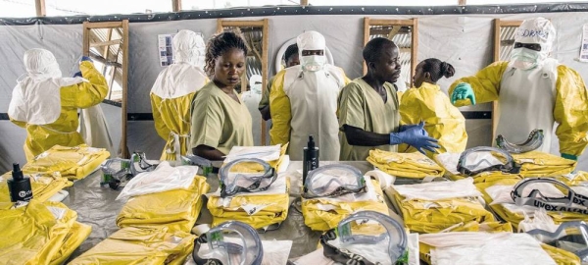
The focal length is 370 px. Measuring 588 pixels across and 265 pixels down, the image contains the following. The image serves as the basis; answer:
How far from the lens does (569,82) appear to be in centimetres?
243

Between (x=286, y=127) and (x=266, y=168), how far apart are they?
1.50m

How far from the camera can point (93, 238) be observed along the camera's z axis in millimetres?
1258

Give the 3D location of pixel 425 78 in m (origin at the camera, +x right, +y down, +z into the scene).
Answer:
(0.98, -0.40, 2.73)

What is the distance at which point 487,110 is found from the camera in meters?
4.24

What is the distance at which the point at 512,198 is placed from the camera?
133cm

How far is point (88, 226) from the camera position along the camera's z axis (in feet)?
4.11

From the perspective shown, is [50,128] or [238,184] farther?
[50,128]

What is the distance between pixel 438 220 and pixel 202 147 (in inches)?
49.1

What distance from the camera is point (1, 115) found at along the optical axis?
180 inches

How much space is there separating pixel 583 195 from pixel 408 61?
3.34 metres

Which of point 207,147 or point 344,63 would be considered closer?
point 207,147

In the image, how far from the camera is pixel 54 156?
73.6 inches

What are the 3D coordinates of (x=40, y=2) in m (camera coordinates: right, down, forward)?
(-3.05, -1.56, 4.42)

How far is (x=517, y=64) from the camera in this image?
2584mm

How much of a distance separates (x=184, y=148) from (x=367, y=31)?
2.37 meters

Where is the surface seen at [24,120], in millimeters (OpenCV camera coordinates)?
(-2245, -102, 3055)

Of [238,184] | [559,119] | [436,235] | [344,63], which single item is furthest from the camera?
[344,63]

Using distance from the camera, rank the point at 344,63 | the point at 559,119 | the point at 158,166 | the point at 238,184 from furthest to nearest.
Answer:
the point at 344,63 > the point at 559,119 > the point at 158,166 > the point at 238,184

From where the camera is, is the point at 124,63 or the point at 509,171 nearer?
the point at 509,171

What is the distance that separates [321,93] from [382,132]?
70 centimetres

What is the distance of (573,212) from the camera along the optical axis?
124 cm

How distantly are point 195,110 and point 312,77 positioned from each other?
119cm
